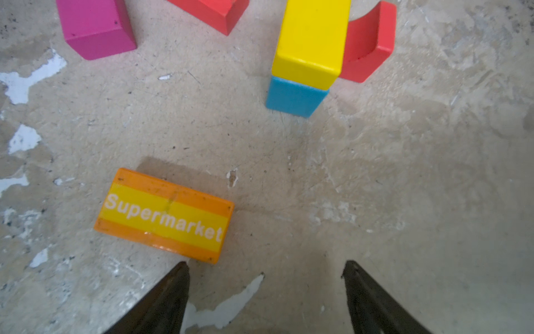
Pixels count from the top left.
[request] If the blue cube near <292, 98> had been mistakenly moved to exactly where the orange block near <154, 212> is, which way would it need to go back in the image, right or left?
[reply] right
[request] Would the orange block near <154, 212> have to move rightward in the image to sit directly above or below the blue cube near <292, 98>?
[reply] yes
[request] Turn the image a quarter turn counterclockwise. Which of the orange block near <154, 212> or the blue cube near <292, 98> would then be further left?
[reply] the blue cube
